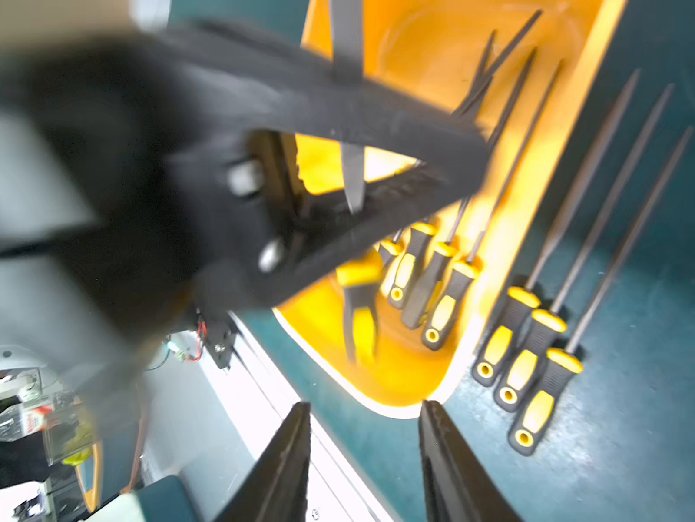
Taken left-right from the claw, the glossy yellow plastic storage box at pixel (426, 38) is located 2 in to the right.
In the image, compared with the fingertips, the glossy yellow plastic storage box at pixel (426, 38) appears higher.
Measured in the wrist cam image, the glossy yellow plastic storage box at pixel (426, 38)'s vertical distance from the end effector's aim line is 5 in up.
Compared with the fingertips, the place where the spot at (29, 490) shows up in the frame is lower.
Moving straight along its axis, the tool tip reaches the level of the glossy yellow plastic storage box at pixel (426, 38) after 7 in.
